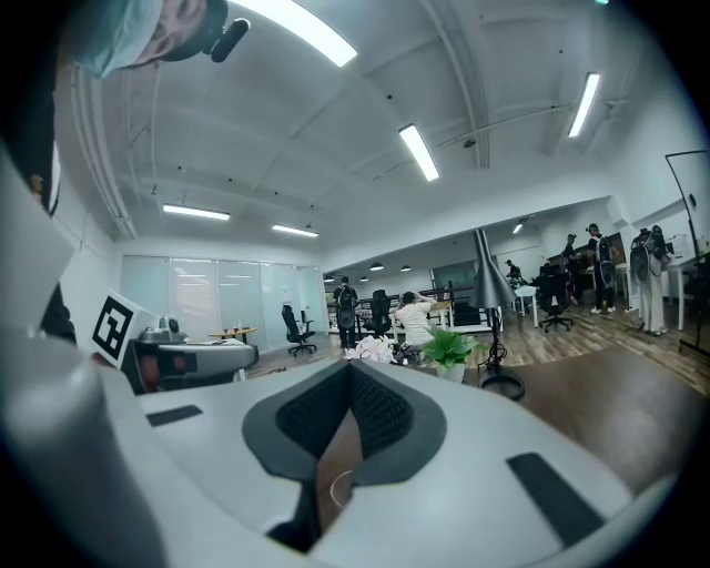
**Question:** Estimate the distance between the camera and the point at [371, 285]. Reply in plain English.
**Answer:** 5.9 metres from the camera.

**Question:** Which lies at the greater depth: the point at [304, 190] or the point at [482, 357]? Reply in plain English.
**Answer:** The point at [304, 190], I'd say.

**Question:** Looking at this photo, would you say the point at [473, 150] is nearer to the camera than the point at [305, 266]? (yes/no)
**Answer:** yes

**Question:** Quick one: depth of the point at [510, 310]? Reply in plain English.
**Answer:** It's about 3.7 metres away.

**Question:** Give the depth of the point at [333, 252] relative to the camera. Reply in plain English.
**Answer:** Somewhere near 5.5 metres.

